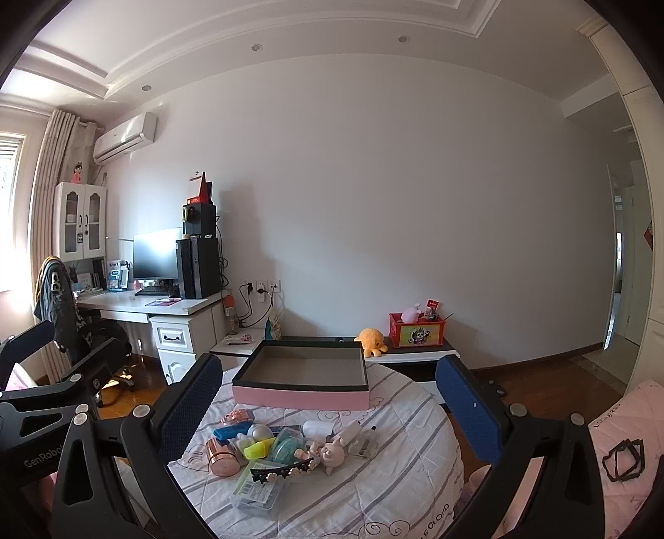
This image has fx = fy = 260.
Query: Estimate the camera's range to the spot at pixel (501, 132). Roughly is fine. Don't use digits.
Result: One hundred forty-four centimetres.
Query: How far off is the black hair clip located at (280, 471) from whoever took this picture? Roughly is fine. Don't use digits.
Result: Twenty-seven centimetres.
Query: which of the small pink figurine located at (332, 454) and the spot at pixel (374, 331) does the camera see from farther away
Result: The spot at pixel (374, 331).
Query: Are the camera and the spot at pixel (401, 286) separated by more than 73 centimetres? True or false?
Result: True.
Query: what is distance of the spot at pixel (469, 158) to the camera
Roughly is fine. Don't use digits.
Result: One hundred fifty-one centimetres.
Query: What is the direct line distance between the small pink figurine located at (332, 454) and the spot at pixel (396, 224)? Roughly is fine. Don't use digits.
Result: One hundred fifty-two centimetres.
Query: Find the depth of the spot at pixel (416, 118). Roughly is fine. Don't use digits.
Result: One hundred fifty centimetres.
